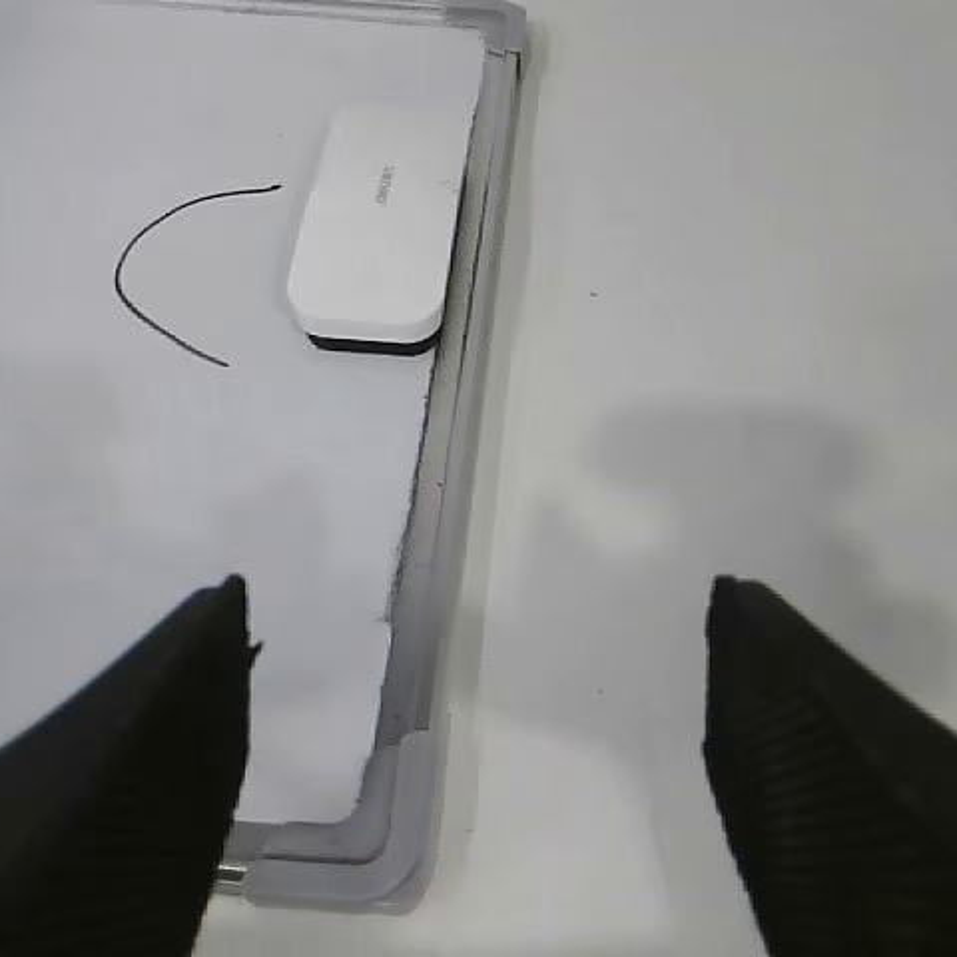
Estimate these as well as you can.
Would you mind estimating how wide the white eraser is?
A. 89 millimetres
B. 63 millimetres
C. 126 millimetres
B
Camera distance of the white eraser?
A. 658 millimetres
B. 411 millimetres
B
